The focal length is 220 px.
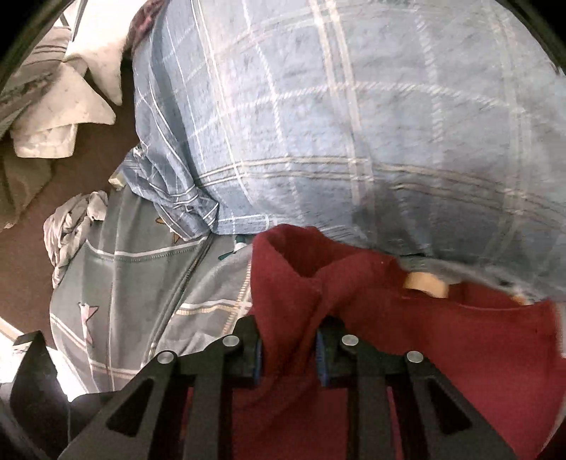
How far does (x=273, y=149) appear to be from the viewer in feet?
0.71

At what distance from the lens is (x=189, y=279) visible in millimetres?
323

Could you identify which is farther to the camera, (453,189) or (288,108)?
(288,108)

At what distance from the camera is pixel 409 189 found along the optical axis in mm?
162

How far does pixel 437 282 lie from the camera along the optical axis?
0.558 ft

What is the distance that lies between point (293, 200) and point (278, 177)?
1.21 inches

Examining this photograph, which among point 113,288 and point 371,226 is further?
point 113,288

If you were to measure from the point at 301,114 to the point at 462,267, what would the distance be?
0.23m

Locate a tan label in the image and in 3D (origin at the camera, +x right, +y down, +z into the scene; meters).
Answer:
(425, 283), at (0.131, 0.041, 0.173)

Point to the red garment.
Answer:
(442, 336)

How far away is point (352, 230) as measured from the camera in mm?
230

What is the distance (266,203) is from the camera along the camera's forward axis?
0.884ft

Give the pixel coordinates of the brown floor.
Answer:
[28, 255]

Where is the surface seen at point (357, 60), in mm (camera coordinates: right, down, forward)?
(57, -144, 123)

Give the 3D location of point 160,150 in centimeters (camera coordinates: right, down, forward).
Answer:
(-22.0, -15.8, 31.3)

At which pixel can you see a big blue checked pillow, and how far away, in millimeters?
[354,124], 159 millimeters

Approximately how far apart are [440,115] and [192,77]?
291mm

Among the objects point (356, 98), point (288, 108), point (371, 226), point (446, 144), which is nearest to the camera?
point (446, 144)

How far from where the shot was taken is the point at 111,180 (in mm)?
365

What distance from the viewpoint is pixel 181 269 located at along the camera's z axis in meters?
0.33

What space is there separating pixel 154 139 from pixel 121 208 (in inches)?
5.58

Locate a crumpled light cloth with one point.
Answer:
(71,226)
